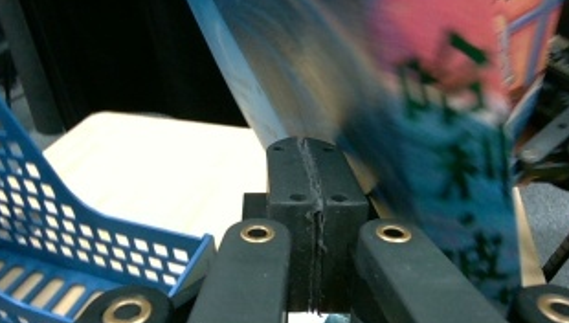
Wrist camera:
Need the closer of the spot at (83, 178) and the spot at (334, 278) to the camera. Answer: The spot at (334, 278).
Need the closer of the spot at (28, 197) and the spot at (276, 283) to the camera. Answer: The spot at (276, 283).
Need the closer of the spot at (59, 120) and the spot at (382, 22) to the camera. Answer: The spot at (382, 22).
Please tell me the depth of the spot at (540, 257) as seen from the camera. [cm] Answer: ~118.1cm.
